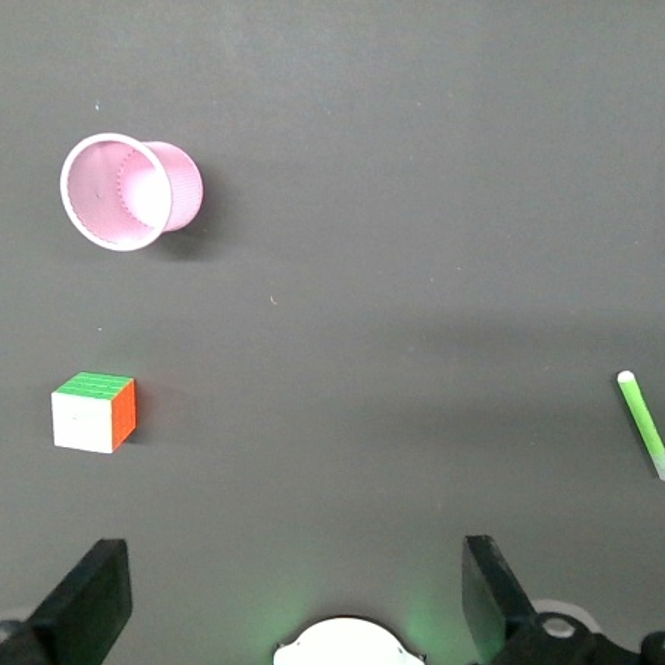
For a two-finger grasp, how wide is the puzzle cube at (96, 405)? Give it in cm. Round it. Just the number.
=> 8
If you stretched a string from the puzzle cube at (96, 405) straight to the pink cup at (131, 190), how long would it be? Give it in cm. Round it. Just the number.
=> 21
